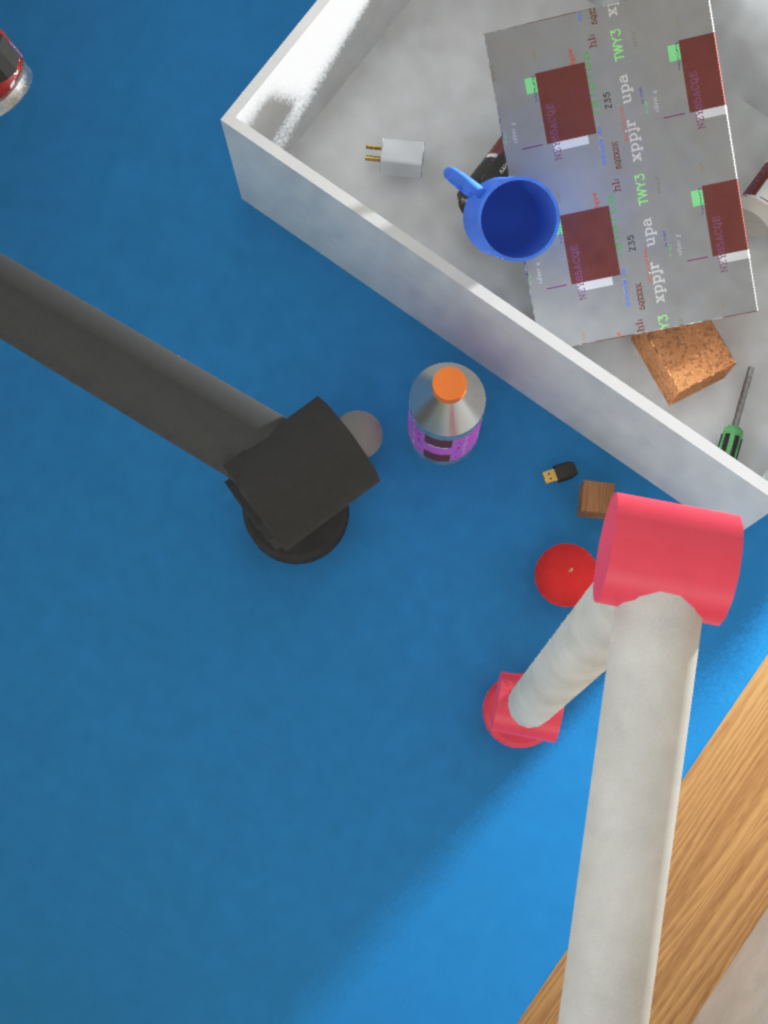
the point at 366,694 ↔ the cube @ 594,499 distance (feet):
0.9
dist the box @ 684,358 to the charger @ 399,157 (feet):
1.1
closest to lens, the box @ 684,358 or the point at 145,340:
point at 145,340
